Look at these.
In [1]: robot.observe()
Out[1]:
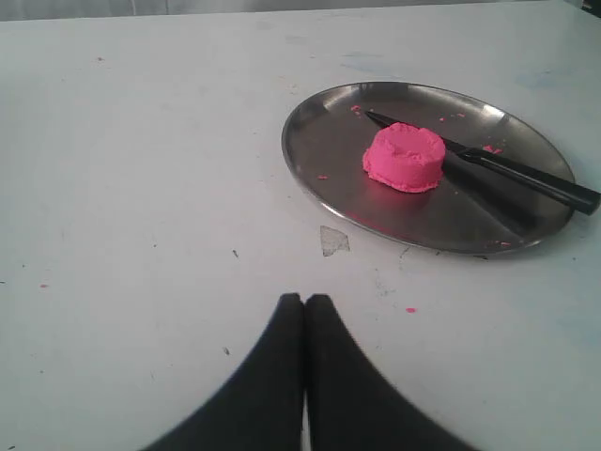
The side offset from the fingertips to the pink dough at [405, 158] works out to eight centimetres to the right.
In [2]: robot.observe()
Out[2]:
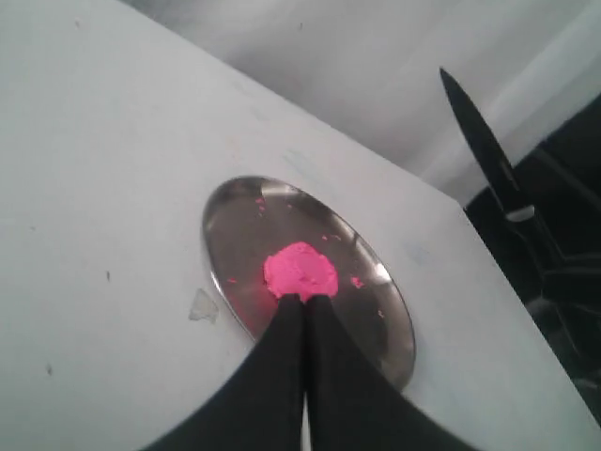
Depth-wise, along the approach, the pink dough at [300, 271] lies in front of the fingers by twenty-five centimetres.
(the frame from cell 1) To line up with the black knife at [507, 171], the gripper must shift right.
